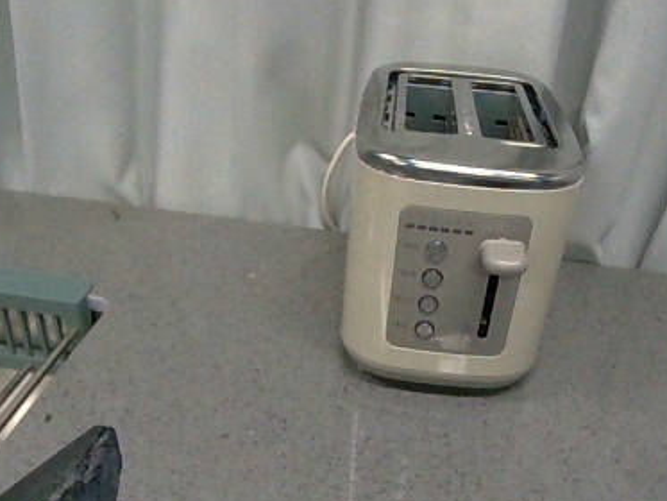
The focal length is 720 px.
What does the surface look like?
Grey and speckled, like stone
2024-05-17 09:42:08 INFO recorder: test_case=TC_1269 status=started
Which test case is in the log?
The test case in the log is TC_1269.
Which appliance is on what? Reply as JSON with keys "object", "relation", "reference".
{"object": "toaster", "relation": "on", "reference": "countertop"}
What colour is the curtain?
The curtain is a pale greyish white.
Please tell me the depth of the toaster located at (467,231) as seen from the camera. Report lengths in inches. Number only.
17.9
